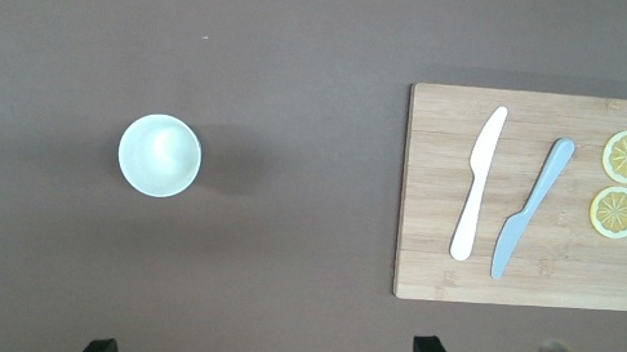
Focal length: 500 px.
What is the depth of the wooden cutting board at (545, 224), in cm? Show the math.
True span ≈ 23.6 cm
Edge pixels: (539, 304), (557, 94)
Span in pixels = √((557 − 539)² + (304 − 94)²) = 211 px
Depth = focal length × true span / span in pixels = 500 × 23.6 / 211 = 55.9 cm
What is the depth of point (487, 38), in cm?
54.7
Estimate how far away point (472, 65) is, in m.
0.548
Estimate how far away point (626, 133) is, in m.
0.547
